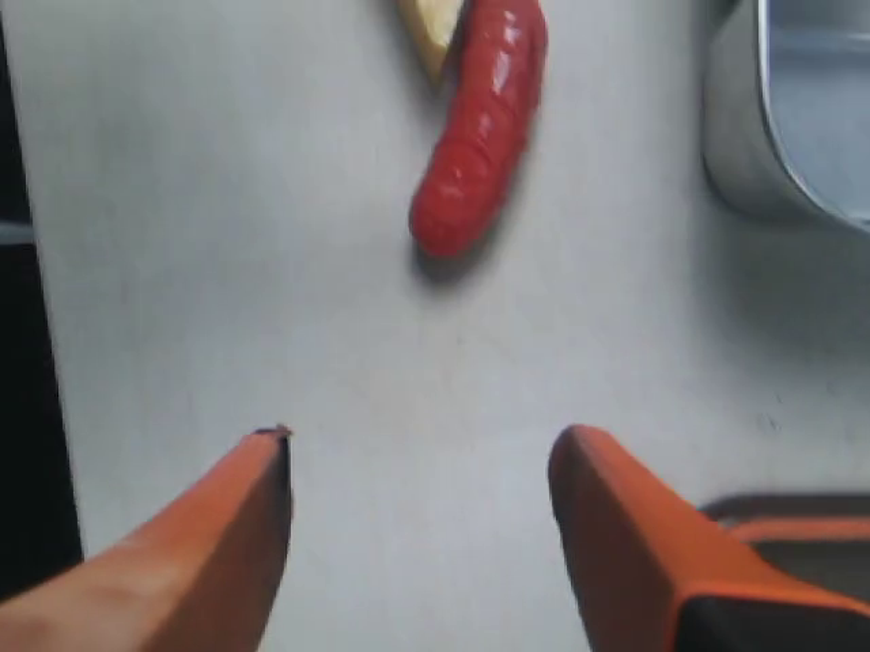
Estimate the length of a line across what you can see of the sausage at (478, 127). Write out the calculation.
Actual size ~ 2.7 cm
Endpoints: (447, 118), (528, 142)
Size in the image = sqrt((528 - 447)**2 + (142 - 118)**2) = 84 px
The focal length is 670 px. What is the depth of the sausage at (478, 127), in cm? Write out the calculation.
Distance = focal length * actual size / size in the image = 670 * 2.7 / 84 = 21.5 cm
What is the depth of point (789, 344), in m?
0.235
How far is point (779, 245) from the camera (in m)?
0.236
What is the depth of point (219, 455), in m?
0.228
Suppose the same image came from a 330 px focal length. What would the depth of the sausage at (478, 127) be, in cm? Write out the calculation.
Distance = focal length * actual size / size in the image = 330 * 2.7 / 84 = 10.6 cm
